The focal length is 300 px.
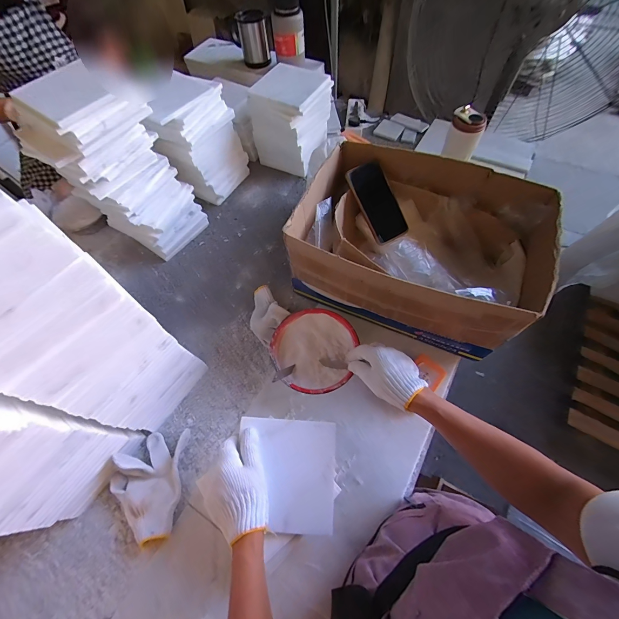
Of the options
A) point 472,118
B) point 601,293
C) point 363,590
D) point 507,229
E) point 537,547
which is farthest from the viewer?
point 601,293

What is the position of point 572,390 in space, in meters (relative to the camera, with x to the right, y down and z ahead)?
(0.986, 0.304, 1.131)

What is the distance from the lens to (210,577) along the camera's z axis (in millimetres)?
463

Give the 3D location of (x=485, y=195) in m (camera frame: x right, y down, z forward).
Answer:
(0.344, -0.222, 0.591)

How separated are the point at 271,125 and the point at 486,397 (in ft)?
4.186

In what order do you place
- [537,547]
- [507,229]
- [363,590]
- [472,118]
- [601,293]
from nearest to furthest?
1. [537,547]
2. [363,590]
3. [507,229]
4. [472,118]
5. [601,293]

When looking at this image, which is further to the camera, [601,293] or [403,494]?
[601,293]

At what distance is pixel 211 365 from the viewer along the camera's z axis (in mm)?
628

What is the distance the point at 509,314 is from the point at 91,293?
1.773ft

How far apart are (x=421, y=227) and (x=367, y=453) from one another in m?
0.472

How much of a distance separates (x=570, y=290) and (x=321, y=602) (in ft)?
4.528

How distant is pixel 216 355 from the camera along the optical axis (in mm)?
637

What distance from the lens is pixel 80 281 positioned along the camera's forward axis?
0.310 metres

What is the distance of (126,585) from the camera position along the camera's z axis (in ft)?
1.543

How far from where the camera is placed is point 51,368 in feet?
1.115

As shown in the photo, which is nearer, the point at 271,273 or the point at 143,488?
the point at 143,488

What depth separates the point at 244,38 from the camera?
0.894 meters

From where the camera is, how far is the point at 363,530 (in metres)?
0.476

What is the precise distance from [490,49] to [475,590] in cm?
135.9

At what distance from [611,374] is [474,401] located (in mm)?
478

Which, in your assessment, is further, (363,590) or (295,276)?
(295,276)

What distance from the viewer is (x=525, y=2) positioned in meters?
0.802

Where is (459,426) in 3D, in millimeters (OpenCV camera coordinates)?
(199, 155, 399)
